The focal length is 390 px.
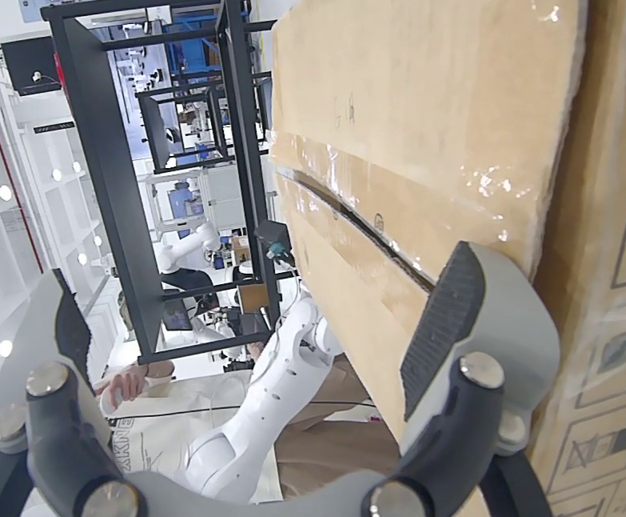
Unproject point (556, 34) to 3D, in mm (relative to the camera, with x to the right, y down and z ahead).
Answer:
(49, -44, 77)

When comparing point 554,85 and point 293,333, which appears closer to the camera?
point 554,85

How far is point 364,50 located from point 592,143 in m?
0.10

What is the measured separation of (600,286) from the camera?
9.6 cm

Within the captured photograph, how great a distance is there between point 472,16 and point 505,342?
0.257 ft

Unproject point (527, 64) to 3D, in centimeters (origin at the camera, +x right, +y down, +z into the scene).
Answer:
(4.6, -4.1, 8.2)

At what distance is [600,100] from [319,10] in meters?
0.17

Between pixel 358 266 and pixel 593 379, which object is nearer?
pixel 593 379

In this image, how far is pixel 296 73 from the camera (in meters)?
0.27

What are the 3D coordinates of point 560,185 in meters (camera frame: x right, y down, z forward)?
(0.056, -0.016, 0.092)

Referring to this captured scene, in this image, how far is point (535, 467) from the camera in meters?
0.12

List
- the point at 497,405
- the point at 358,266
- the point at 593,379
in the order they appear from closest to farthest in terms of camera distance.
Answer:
the point at 497,405
the point at 593,379
the point at 358,266

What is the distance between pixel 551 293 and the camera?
4.07 inches

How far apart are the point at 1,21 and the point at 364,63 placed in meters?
3.91

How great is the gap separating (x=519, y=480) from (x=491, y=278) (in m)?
0.04

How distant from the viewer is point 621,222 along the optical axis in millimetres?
90

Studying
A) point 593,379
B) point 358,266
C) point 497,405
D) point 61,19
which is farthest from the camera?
point 61,19

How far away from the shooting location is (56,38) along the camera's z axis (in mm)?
615

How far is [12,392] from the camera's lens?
7.7 cm

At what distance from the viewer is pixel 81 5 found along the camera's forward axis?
61.1 cm

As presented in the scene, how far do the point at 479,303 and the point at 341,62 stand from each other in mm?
140

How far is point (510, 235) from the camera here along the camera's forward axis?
0.10 m

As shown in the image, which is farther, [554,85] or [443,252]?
[443,252]
